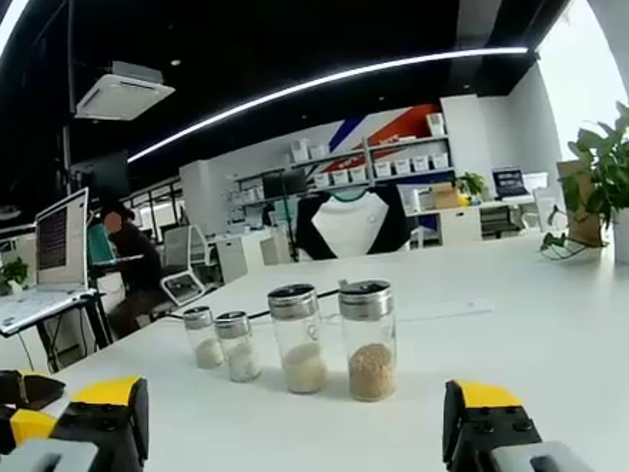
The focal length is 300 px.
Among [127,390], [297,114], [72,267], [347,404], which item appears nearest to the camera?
[127,390]

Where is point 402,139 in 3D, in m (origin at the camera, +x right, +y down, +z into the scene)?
(1.535, -1.675, 4.854)

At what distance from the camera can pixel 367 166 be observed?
5.07 metres

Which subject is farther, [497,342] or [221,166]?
[221,166]

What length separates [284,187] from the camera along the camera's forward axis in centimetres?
389.9

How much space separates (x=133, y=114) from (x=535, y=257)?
3898mm

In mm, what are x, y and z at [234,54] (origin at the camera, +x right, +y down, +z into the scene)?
(-906, -2163, 3011)

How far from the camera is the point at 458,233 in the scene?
2531 mm

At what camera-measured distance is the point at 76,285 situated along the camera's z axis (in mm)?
536

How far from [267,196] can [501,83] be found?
433.4 centimetres

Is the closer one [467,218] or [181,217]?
[467,218]

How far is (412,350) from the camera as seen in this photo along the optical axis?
0.38m

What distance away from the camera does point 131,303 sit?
1.77 metres

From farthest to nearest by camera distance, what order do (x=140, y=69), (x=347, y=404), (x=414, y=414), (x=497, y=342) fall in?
(x=140, y=69) → (x=497, y=342) → (x=347, y=404) → (x=414, y=414)

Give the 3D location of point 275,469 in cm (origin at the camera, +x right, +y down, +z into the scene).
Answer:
(-2.9, 19.9, 19.7)

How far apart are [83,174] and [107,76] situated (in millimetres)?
1247

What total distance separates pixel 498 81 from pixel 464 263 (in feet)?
16.24

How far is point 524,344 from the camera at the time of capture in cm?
30.5

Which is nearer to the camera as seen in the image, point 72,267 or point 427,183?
point 72,267

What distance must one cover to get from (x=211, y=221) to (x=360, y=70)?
12.543ft

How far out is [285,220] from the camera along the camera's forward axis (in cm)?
438.8

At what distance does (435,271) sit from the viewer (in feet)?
2.42

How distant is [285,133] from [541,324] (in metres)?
5.92
